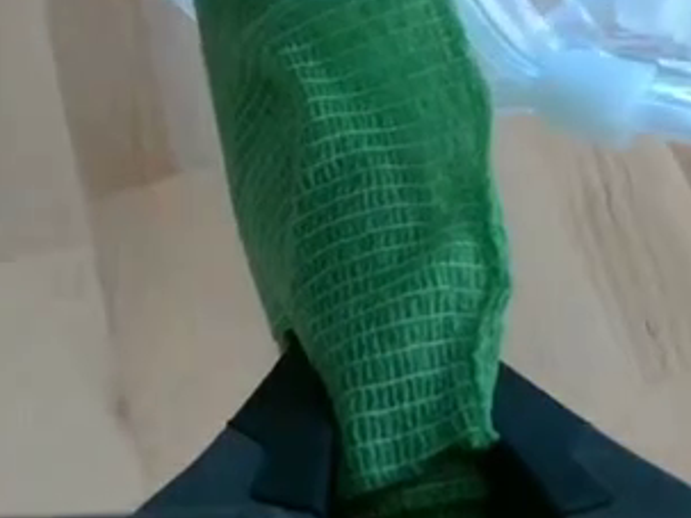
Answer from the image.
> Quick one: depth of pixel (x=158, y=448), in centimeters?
19.0 cm.
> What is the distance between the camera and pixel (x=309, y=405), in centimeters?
8.1 cm.
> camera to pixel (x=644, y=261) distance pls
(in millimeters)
217 mm.
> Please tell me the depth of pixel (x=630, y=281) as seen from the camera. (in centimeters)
21.4 cm.
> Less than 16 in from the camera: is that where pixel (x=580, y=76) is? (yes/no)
Yes.
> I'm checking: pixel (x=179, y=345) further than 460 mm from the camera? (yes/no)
No.
